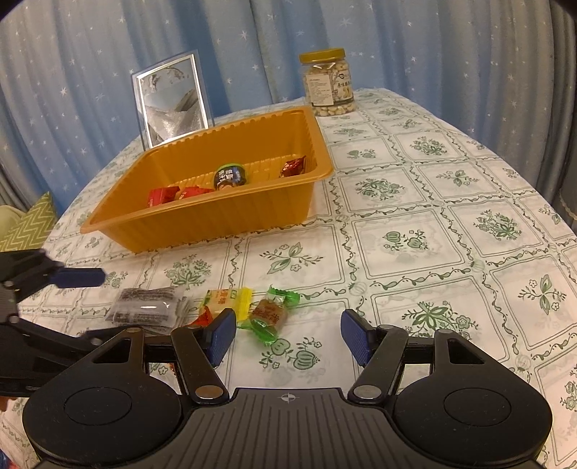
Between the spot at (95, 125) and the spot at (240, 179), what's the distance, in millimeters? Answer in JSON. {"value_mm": 839}
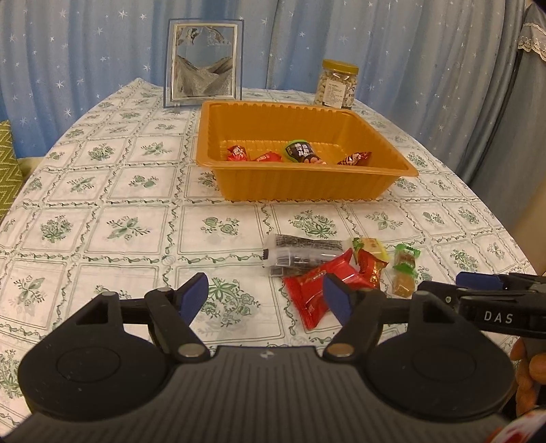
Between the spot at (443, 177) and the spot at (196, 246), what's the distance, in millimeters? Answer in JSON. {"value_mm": 492}
